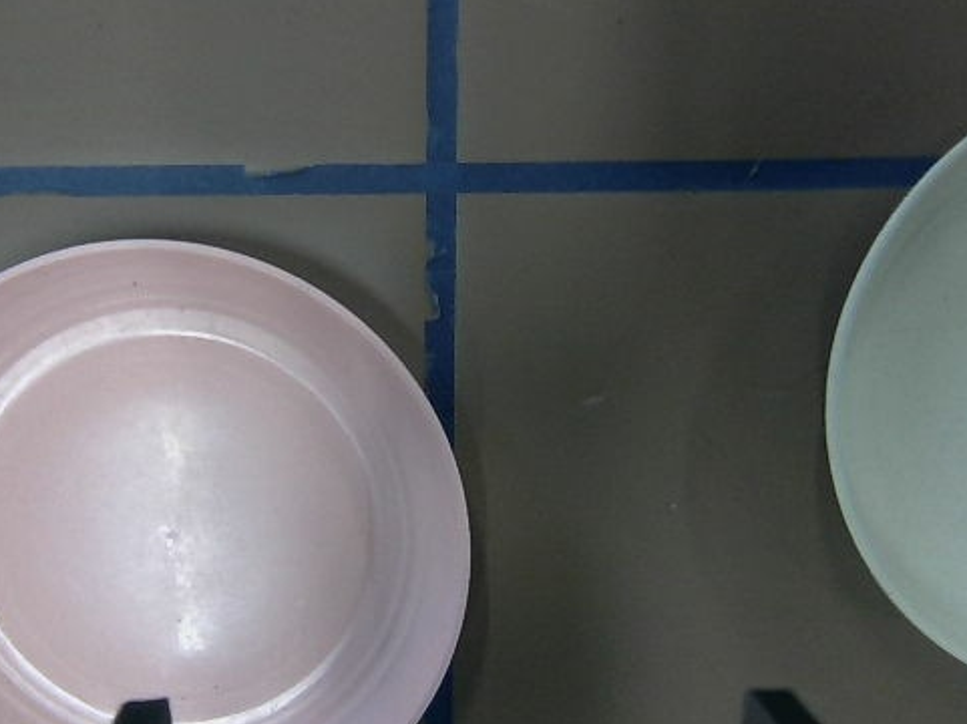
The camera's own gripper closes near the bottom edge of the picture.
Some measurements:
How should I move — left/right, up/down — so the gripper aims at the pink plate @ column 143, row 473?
Left by 9.5 cm, up by 0.7 cm
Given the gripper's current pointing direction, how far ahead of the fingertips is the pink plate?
16.2 cm
